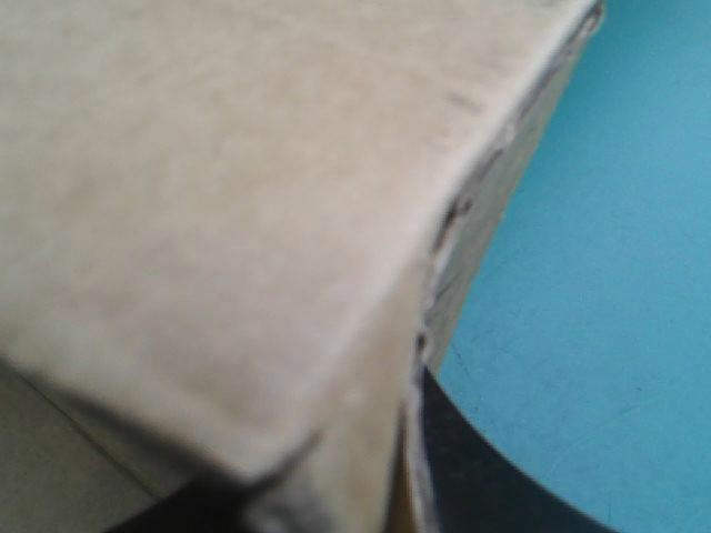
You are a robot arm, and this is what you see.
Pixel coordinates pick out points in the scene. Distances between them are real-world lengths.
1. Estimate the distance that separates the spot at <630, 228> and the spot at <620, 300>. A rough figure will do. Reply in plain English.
My estimate is 4 centimetres.
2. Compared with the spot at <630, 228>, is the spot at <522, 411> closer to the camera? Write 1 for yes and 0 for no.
1
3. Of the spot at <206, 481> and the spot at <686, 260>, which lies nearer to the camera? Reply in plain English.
Pretty sure it's the spot at <206, 481>.
